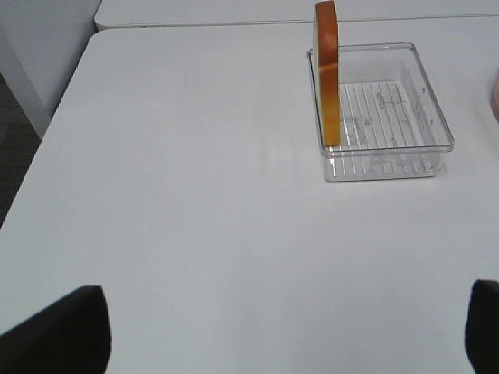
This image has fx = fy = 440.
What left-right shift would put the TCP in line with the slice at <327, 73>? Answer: The TCP must translate sideways to align with the slice at <327, 73>, by 4.5 centimetres to the right.
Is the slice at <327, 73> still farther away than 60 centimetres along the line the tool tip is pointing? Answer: No
